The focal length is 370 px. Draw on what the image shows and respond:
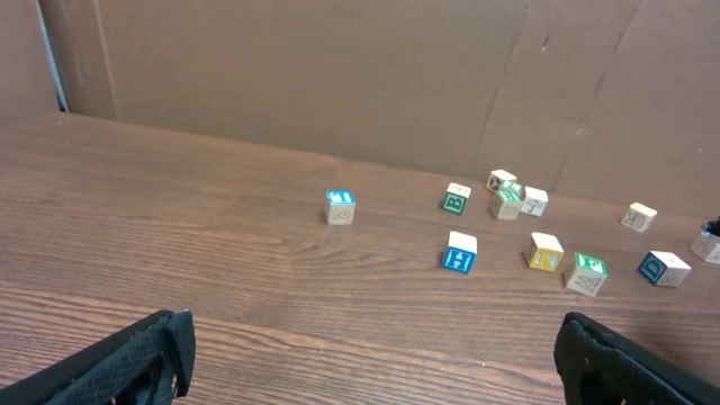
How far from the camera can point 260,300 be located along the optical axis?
321 millimetres

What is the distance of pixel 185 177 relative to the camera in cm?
49.1

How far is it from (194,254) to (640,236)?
60.3 centimetres

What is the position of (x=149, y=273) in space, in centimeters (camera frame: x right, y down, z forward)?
(-19.3, 6.4, 32.9)

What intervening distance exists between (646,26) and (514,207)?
0.31 metres

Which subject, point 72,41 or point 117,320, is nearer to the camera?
point 117,320

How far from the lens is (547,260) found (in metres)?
0.42

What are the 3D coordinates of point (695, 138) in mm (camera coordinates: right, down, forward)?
(523, -101, 566)

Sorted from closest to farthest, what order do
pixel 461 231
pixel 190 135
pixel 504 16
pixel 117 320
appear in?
pixel 117 320 < pixel 461 231 < pixel 504 16 < pixel 190 135

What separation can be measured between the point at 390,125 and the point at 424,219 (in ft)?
0.66

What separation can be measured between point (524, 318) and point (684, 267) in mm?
228

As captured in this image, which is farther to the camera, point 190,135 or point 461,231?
point 190,135

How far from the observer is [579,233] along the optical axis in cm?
51.3

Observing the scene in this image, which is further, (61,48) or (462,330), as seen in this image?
(61,48)

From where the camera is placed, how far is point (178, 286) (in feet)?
1.06

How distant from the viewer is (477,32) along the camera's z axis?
525 mm

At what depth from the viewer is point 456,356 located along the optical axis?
30.0cm

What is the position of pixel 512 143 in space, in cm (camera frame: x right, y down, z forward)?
(24.8, -9.9, 60.0)

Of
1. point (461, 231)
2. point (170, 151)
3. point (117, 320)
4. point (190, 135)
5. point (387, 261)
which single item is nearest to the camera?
point (117, 320)

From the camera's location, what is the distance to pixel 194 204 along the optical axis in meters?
0.44

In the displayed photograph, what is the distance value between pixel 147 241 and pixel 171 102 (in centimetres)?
38.7

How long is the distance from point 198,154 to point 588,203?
0.64 m

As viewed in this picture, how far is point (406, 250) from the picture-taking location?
0.42 metres
